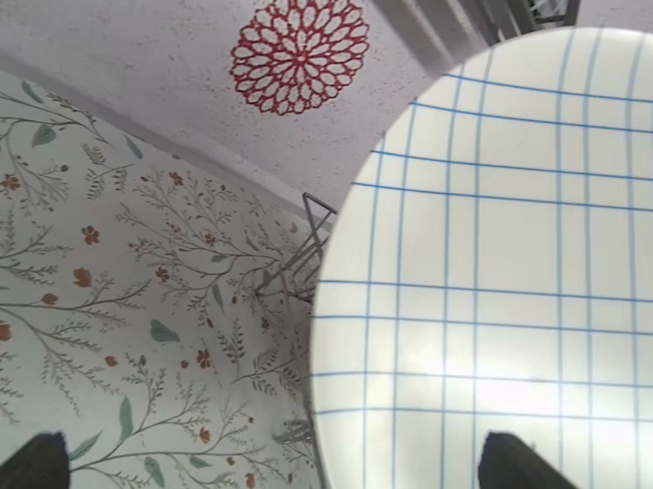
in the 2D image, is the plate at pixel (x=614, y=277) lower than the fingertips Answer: no
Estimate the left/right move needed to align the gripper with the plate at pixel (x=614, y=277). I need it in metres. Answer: right: 0.134 metres
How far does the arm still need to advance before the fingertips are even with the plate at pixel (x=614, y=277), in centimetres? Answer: roughly 8.4 centimetres
